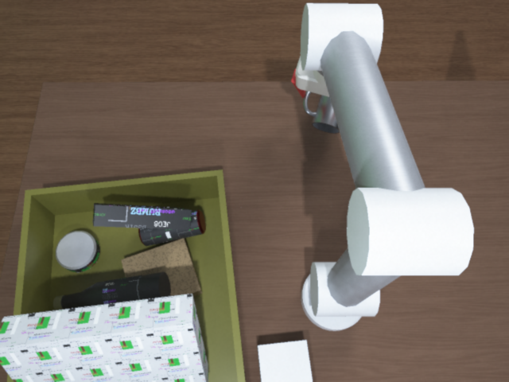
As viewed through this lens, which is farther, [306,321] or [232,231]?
[232,231]

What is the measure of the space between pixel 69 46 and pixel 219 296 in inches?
62.01

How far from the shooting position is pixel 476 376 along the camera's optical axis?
0.846m

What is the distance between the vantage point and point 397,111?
3.590 feet

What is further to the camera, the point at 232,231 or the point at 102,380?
the point at 232,231

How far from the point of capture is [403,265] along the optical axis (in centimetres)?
45.1

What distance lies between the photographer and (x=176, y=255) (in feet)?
2.924

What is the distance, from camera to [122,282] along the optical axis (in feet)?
2.695

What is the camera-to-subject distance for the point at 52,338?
619 millimetres

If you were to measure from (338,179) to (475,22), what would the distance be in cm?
156.4

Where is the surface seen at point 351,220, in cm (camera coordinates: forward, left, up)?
(51.7, -11.8, -3.5)

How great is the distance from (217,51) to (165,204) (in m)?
1.186

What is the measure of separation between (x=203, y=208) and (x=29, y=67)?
1409 mm

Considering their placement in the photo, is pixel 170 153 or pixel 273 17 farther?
pixel 273 17

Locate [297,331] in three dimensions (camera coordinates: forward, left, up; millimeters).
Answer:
(874, -89, -289)

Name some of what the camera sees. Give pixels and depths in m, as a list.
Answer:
- bottle (118, 291): 0.811 m
- box (141, 216): 0.756 m

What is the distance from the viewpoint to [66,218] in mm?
958

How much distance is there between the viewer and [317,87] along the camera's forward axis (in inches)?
32.16
